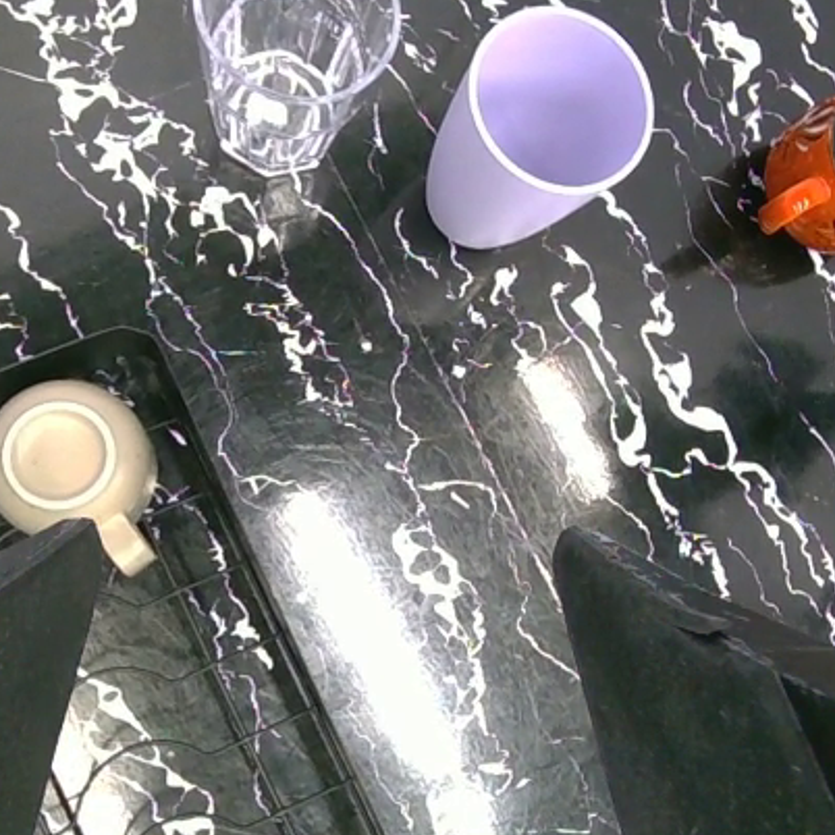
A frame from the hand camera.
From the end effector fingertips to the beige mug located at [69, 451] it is 17.6 cm.
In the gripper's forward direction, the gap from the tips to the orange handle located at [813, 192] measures 26.7 cm.
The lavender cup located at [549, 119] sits 36.8 cm from the camera.
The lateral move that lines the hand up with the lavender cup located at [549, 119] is 9.7 cm to the right.
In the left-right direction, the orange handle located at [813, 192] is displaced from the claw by 23.4 cm to the right.
